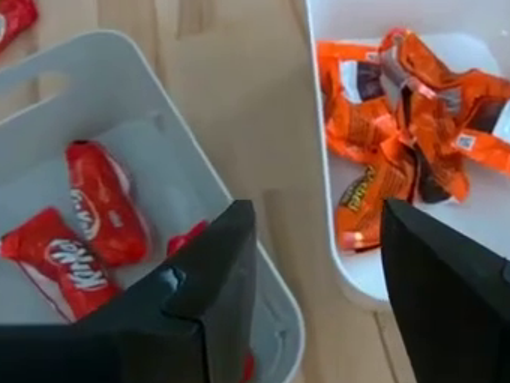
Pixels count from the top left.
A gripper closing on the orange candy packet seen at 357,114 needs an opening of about four centimetres.
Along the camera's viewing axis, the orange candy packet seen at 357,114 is twenty-eight centimetres out.
